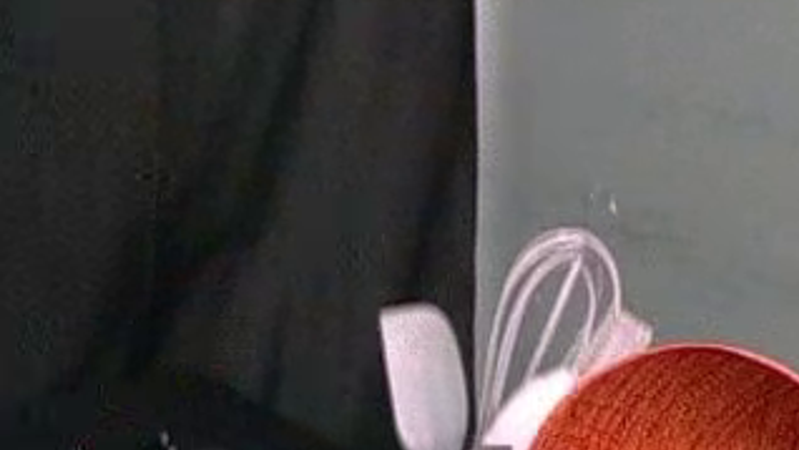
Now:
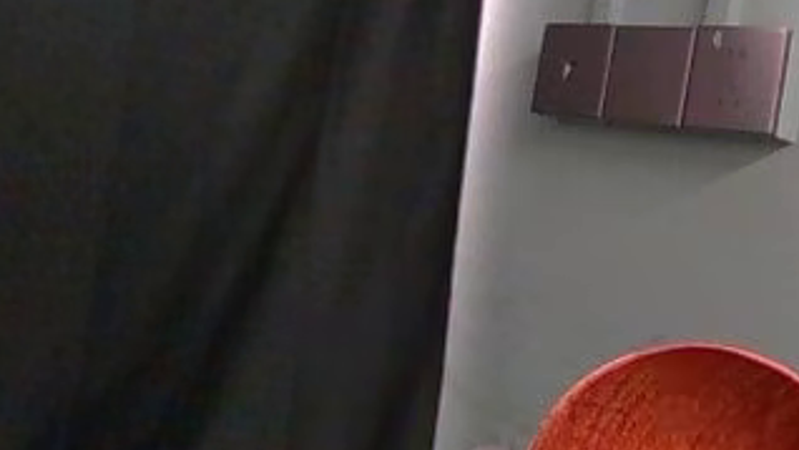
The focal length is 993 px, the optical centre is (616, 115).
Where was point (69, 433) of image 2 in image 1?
[154, 227]
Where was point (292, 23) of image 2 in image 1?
out of view
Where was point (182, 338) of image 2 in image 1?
[239, 138]
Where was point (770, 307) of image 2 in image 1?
[768, 60]
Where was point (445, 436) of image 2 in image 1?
[481, 210]
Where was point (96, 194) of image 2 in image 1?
[146, 12]
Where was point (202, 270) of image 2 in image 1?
[248, 76]
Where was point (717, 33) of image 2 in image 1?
out of view
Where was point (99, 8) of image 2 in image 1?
out of view
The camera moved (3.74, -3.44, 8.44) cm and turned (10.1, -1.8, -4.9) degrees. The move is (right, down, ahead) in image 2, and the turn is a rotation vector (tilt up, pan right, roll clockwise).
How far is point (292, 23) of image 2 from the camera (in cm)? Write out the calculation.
Match in image 1: out of view, so can't triangulate
Depth ≈ 88.0 cm
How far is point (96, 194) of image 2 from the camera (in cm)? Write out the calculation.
Match in image 1: (146, 12)
Lens distortion: small
Without the rotation = (146, 12) rotated by (-10.1, 1.8, 4.9) degrees = (189, 150)
Shift in x = 189 − 96 = 93 px
Pixels from centre = 189 − 616 = -427 px
Depth = (focal length × move right − pixels from centre × move ahead) / shift = (993 × 3.74 − (-427) × 8.44) / 93 = (3713.82 − (-3603.88)) / 93 = 7317.7 / 93 = 78.7 cm
